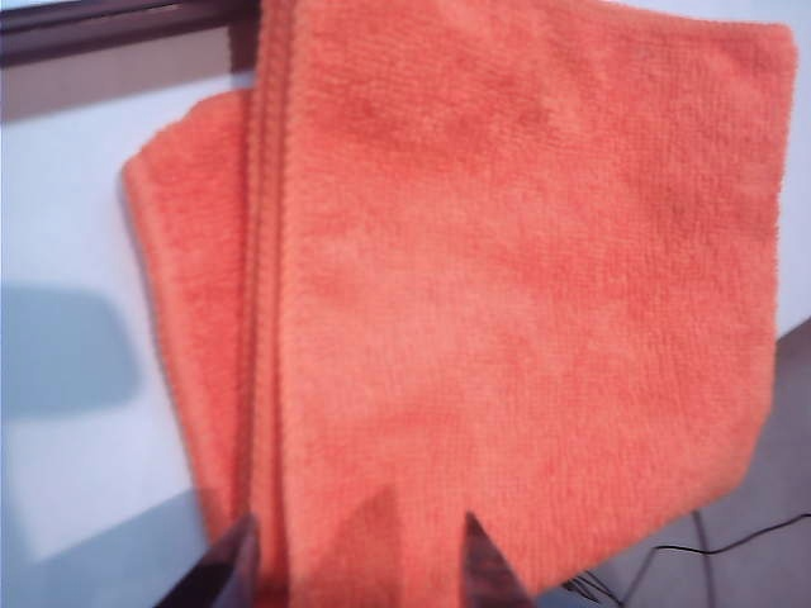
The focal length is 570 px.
Query: Aligning with the rag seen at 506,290. Lateral correction? Vertical correction? Use m.
Result: Right 0.032 m, up 0.011 m
Query: How far in the gripper's pointing direction does the rag lie beyond the fingertips? Use m.
Result: 0.067 m
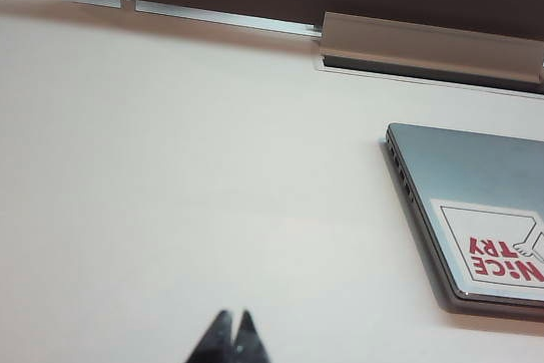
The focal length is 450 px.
Query: How far in the gripper's pointing direction does the white-and-red sticker seen at 506,256 lie beyond the fingertips? Use m.
Result: 0.188 m
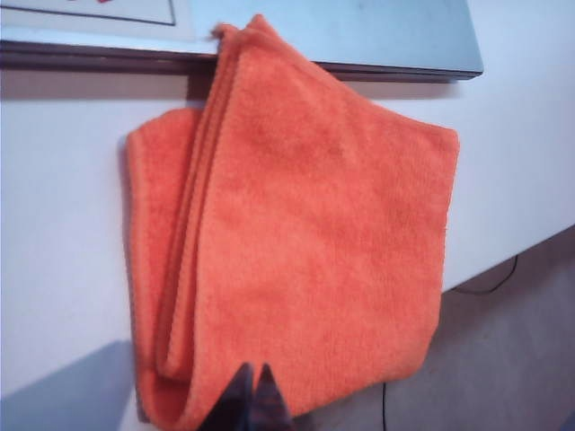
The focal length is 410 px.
Query: How far in the gripper's pointing direction does the rag lie beyond the fingertips? Use m.
Result: 0.100 m
